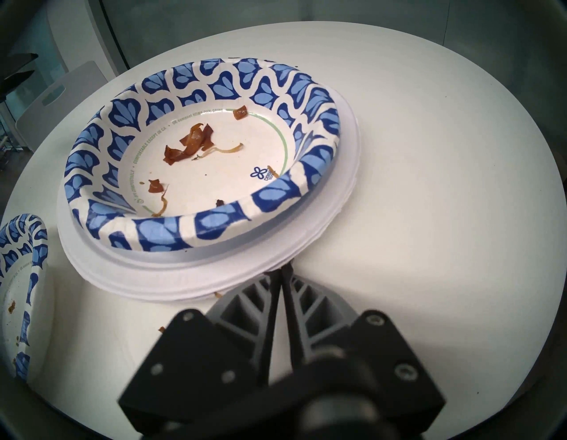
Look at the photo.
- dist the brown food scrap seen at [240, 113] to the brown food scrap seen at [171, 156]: 0.081 metres
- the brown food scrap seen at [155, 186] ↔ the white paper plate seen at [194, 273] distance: 0.104 metres
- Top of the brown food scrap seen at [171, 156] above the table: 0.016 metres
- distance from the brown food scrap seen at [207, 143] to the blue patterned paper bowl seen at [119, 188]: 0.085 metres
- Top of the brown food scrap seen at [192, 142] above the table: 0.017 metres
